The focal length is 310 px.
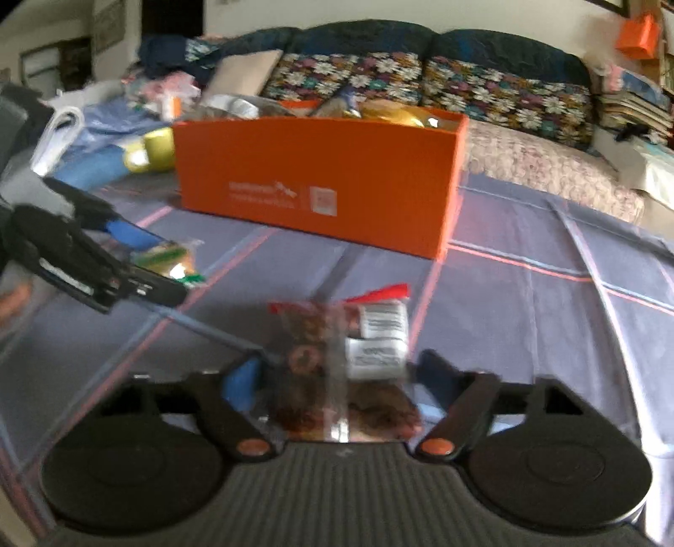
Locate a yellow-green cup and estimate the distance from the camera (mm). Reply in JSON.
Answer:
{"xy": [158, 147], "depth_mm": 441}

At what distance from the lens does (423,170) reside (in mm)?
207

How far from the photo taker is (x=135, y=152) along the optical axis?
0.443m

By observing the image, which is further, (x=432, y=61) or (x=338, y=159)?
(x=432, y=61)

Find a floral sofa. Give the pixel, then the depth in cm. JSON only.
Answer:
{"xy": [464, 84], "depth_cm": 106.1}

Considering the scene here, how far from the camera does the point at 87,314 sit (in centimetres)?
18.5

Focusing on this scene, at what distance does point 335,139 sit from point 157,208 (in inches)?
10.32

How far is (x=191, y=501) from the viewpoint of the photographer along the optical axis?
0.037 metres

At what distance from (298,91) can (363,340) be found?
1.428m

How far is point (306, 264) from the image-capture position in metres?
0.241

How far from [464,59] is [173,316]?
4.876 ft

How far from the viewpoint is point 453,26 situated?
1160 mm

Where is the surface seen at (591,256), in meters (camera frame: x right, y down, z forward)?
(0.264, -0.026, 0.265)

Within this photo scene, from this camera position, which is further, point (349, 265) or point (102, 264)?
point (349, 265)

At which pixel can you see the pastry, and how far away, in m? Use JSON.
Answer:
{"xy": [169, 257], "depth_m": 0.209}

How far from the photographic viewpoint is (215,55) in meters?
1.366

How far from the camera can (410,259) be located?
248mm

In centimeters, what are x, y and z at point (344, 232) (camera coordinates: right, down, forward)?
(-0.3, -4.0, 26.3)

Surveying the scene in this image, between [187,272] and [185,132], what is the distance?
0.526 feet
